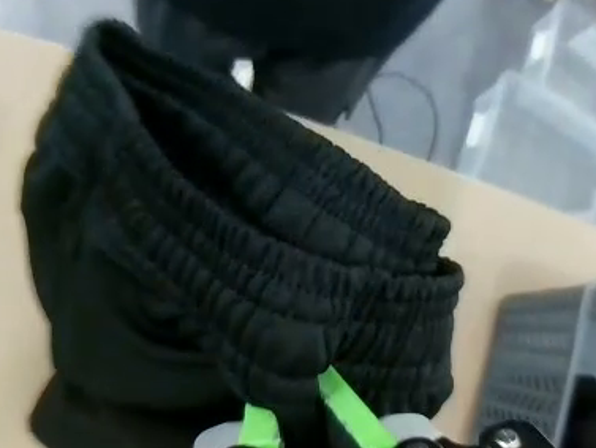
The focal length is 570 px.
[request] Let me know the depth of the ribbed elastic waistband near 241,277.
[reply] roughly 5.0 in
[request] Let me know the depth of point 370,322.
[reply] roughly 5.3 in
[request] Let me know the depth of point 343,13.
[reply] roughly 19.9 in
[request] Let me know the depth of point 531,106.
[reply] roughly 60.0 in
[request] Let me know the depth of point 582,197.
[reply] roughly 63.0 in
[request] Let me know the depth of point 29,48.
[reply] roughly 17.1 in
